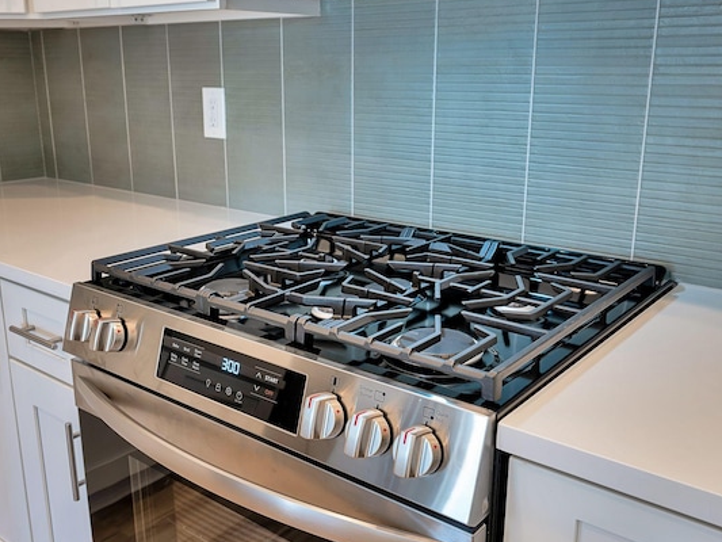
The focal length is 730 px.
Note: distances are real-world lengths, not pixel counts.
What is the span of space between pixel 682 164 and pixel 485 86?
1.24 ft

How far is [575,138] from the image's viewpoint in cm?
130

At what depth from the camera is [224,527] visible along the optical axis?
1.06 metres

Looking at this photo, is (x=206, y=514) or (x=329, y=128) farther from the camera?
(x=329, y=128)

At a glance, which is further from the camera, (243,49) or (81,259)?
(243,49)

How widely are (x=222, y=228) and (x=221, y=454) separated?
0.76 metres

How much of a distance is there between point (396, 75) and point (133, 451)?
2.90 feet

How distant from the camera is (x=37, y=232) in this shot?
167 centimetres

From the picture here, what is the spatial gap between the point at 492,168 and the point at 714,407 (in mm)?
687

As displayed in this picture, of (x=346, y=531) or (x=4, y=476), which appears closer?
(x=346, y=531)

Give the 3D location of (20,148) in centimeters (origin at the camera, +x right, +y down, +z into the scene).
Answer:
(-111, -40, 235)

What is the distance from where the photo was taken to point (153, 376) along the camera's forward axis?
1.12 metres

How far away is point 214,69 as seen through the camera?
1.82 metres

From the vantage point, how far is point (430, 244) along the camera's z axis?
4.52 feet

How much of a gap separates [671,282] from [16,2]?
154 centimetres

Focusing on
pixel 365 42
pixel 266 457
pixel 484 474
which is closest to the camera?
pixel 484 474

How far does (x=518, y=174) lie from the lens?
1.38 m

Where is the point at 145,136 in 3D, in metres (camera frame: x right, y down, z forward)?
(-0.61, -0.38, 2.05)

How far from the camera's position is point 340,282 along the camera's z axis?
47.7 inches

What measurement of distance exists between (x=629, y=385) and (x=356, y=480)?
0.35 metres

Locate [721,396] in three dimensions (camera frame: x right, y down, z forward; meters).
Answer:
(0.42, 0.15, 0.86)

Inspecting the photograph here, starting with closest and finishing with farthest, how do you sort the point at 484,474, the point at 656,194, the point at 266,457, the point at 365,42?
the point at 484,474, the point at 266,457, the point at 656,194, the point at 365,42

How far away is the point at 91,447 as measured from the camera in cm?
131
